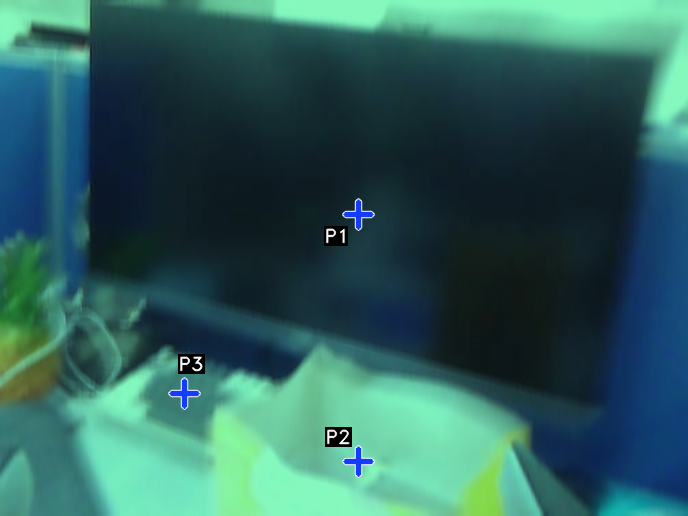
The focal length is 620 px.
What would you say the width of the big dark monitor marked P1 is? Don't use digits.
thirty-four centimetres

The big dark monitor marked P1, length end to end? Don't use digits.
sixty centimetres

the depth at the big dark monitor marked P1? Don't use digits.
sixty-five centimetres

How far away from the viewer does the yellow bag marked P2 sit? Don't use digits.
forty-one centimetres

